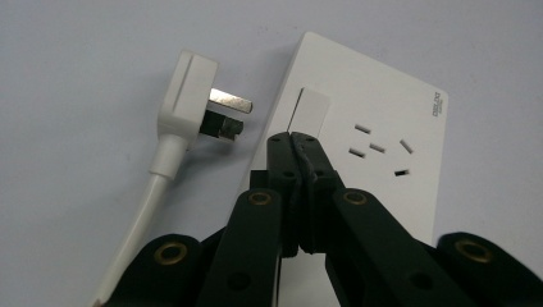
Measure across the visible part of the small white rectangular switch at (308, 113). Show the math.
Actual size ≈ 1.4 cm
Edge pixels: (294, 108), (323, 119)
Apparent size = √((323 - 294)² + (119 - 108)²) = 31 px
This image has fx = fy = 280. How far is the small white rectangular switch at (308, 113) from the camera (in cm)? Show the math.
Distance = focal length · actual size / apparent size = 280 · 1.4 / 31 = 12.6 cm
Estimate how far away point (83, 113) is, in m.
0.130
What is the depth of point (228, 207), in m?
0.132
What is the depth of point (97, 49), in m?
0.140
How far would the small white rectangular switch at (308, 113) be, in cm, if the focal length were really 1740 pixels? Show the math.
Distance = focal length · actual size / apparent size = 1740 · 1.4 / 31 = 78.6 cm
